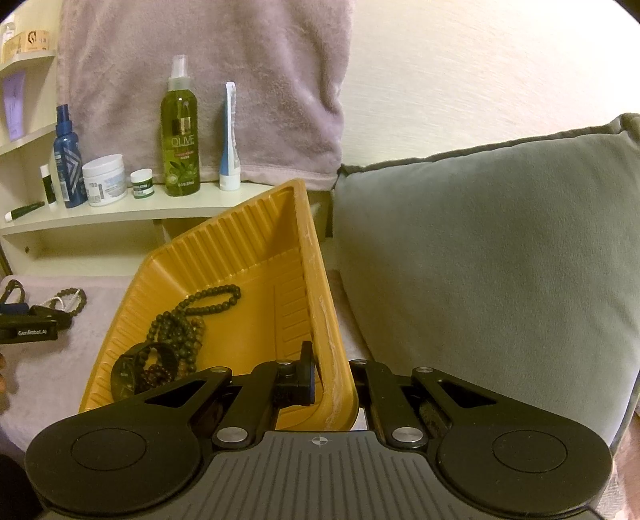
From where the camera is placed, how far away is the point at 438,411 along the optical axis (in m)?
0.062

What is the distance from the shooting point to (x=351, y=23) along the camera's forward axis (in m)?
0.268

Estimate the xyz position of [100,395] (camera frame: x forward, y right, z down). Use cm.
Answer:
(15.7, -15.9, 8.5)

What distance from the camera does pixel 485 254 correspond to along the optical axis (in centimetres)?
18.6

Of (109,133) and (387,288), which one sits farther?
(109,133)

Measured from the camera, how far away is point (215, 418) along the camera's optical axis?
67 mm

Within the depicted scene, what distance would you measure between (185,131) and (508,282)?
35.9 centimetres

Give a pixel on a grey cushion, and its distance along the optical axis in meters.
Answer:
(500, 260), 0.176 meters

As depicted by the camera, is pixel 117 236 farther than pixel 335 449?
Yes

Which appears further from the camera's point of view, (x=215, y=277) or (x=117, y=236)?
(x=117, y=236)

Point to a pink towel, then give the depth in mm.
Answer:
[240, 60], 284 mm

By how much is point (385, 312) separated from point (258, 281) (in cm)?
13.0

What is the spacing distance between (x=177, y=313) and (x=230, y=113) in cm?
23.1

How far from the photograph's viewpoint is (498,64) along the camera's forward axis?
0.336 meters

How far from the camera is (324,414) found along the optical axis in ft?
0.280

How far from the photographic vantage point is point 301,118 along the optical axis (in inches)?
13.41

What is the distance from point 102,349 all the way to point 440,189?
0.317 m

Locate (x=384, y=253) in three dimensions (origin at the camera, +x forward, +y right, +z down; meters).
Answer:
(0.262, 0.056, -0.021)

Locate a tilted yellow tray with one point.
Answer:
[324,288]

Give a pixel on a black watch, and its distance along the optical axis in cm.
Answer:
(136,368), 18.5 cm

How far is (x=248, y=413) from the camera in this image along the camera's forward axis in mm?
63
